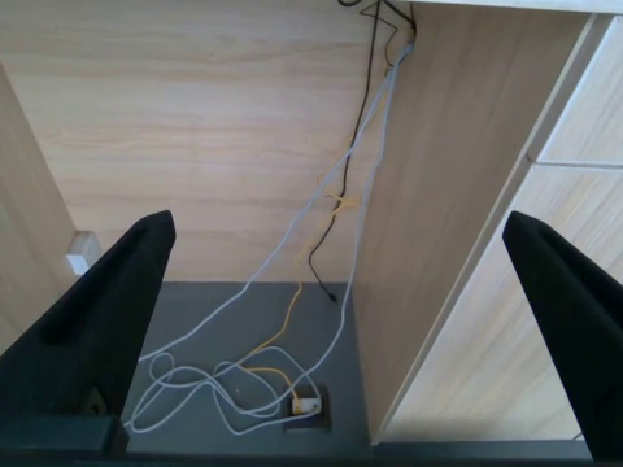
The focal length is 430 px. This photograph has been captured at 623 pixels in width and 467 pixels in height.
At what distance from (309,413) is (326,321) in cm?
23.0

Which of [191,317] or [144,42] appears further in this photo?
[191,317]

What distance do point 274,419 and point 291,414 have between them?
39mm

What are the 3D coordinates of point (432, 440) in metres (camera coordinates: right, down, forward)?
(0.236, 0.405, 0.850)

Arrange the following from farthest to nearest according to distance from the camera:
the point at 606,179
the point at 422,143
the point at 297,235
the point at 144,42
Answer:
the point at 297,235 → the point at 144,42 → the point at 422,143 → the point at 606,179

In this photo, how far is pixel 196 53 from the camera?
76.0 cm

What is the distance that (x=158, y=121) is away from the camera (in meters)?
0.848

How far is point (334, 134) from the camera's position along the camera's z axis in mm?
876

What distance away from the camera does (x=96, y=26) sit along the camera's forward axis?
2.384 feet

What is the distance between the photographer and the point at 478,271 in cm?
49.1

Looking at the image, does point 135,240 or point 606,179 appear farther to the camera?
point 606,179

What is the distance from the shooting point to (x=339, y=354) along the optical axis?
1065 millimetres

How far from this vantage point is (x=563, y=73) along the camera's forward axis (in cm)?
34.9

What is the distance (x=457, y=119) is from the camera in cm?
53.7

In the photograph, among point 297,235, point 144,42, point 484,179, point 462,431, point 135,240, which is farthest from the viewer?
point 297,235

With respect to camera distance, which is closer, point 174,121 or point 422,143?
point 422,143

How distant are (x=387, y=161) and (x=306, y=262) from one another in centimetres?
39.4

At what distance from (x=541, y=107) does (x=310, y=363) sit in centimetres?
81.4

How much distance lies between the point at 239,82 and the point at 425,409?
0.658m

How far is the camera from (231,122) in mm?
853

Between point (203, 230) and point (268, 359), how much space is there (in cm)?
34.7

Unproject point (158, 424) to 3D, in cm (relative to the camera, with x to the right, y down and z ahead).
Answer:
(-33.2, 41.9, 95.0)

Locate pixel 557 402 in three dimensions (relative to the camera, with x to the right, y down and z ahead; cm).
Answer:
(41.3, 28.5, 73.6)
